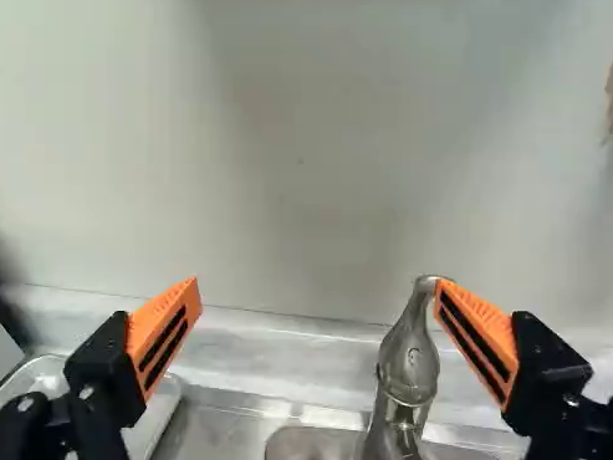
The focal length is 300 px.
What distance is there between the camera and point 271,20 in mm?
207

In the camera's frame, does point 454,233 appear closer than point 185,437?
Yes

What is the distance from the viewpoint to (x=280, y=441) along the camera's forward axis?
13.51 inches

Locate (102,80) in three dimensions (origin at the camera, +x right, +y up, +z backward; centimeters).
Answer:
(-17.6, 12.9, -25.1)

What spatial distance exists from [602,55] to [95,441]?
1.100 ft

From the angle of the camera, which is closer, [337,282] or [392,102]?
[392,102]

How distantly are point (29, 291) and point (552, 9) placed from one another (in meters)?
0.642

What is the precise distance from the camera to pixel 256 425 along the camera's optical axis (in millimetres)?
362

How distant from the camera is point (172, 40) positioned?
225mm

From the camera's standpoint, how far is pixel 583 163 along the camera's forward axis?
0.738ft

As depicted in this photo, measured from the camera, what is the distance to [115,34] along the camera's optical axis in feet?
0.750

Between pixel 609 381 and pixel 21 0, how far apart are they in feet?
2.197

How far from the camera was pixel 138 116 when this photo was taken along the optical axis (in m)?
0.264

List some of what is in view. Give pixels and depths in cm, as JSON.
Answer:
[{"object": "faucet", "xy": [410, 368], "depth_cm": 21.9}]

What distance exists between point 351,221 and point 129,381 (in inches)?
8.50

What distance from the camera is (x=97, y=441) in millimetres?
93

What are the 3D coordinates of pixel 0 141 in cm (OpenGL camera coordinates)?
(-31.8, 9.2, -30.2)
